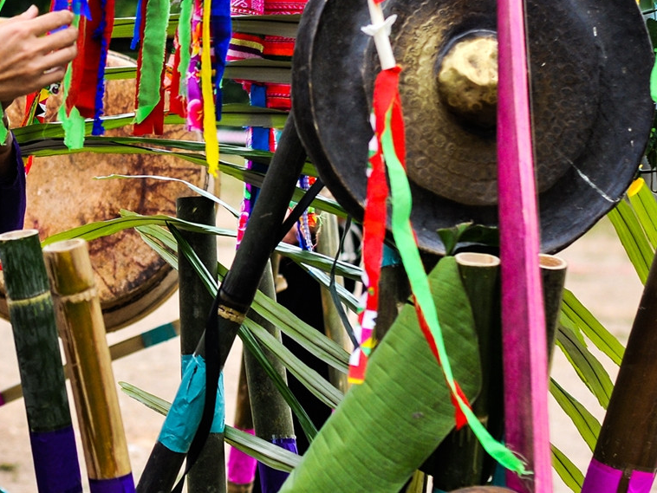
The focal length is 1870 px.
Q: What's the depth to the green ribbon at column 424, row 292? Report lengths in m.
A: Roughly 2.22 m
